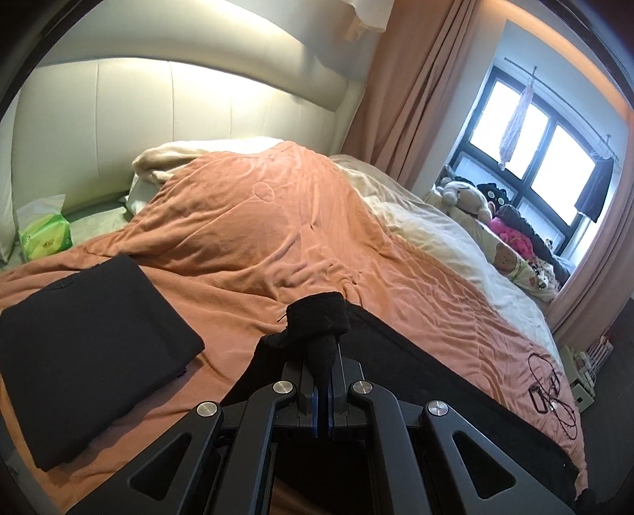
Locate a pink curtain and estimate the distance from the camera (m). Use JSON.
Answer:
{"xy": [412, 83], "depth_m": 1.020}

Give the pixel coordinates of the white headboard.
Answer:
[131, 115]

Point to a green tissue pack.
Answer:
(46, 236)

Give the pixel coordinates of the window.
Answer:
(543, 155)

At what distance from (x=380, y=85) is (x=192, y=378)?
1617 millimetres

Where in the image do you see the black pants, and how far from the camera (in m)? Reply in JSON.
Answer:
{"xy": [314, 323], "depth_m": 0.104}

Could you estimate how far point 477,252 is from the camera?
100.6 cm

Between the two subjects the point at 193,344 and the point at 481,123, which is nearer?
the point at 193,344

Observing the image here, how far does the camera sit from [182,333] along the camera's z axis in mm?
267

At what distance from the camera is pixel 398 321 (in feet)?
1.646

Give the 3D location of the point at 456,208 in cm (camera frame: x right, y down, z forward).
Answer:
(84.7, -40.0, 129.5)

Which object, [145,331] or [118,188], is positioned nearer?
[145,331]

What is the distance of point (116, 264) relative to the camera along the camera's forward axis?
0.295 metres

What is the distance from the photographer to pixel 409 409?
6.9 cm

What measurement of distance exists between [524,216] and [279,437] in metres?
2.591

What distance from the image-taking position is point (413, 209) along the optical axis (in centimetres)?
107.0

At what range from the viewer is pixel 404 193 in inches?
45.84

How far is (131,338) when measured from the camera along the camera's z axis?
0.742 feet

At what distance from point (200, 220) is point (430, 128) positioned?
138.6cm

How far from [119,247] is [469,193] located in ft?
5.402

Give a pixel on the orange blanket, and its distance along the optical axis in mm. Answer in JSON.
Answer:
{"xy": [254, 222], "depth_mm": 438}

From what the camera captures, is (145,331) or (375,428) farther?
(145,331)

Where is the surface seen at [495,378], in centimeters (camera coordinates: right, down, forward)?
(43.7, 25.9, 44.7)
